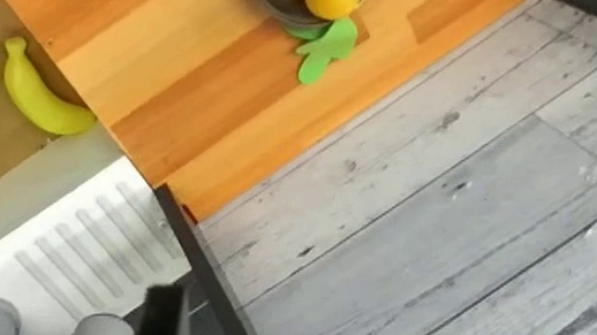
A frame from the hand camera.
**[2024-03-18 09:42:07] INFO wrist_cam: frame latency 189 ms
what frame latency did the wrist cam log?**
the wrist cam logged a frame latency of 189 ms.

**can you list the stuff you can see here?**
banana, bowl, yellow round item, green flat shape, wooden counter, white ridged tray, grey planks

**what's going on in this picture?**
it's a tilted view from above of an orange-brown wooden counter with a banana and a white ridged surface on the left, part of a bowl at the top, and grey wood-look planks on the right.

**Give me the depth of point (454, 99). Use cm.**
Somewhere near 61.5 centimeters.

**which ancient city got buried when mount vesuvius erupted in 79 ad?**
pompeii (herculaneum was buried too)

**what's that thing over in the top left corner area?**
a yellow banana, maybe a toy one

